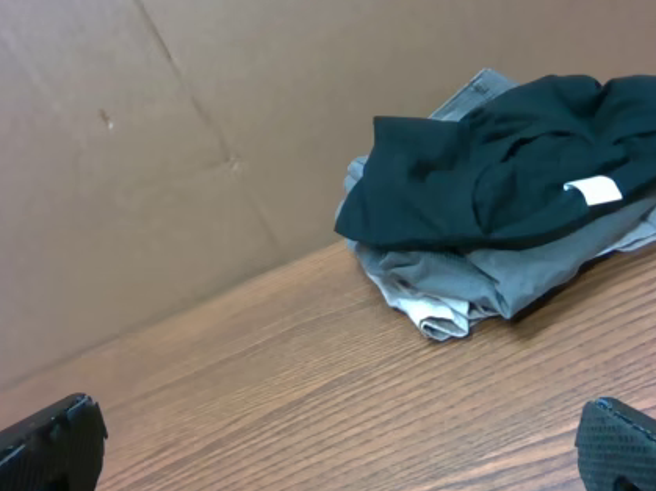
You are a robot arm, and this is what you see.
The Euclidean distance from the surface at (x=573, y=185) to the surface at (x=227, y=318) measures four hundred millimetres.
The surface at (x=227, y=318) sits five hundred ninety-nine millimetres from the camera.
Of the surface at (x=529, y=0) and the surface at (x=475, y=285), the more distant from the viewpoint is the surface at (x=529, y=0).
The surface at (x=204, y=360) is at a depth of five hundred thirty-five millimetres.
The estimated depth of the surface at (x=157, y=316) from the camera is six hundred ninety-one millimetres.
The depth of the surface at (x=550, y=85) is four hundred seventy-three millimetres.
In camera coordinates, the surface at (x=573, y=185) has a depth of three hundred sixty-two millimetres.
